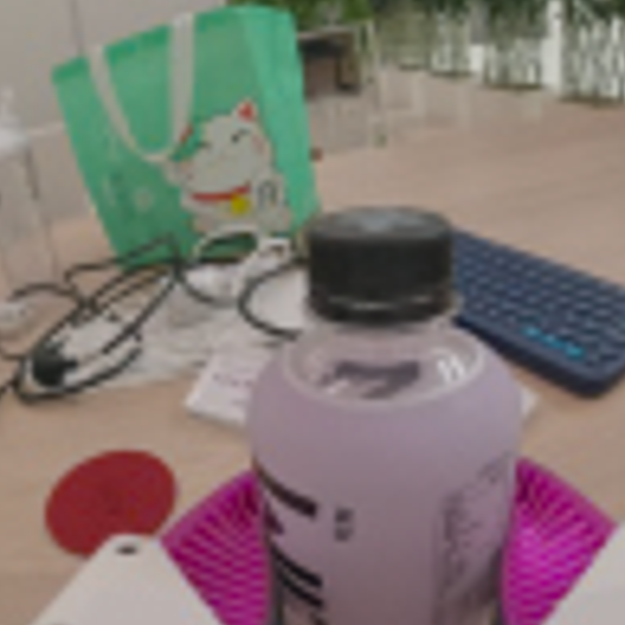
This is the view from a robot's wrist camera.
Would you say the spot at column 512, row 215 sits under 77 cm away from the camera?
yes
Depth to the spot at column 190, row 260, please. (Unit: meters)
0.595 m
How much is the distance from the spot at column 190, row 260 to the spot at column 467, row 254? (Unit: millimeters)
289 mm
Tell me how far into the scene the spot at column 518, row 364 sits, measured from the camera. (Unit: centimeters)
35.8 cm
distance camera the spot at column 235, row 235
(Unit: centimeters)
59.3 cm
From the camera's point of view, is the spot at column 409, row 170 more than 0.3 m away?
yes
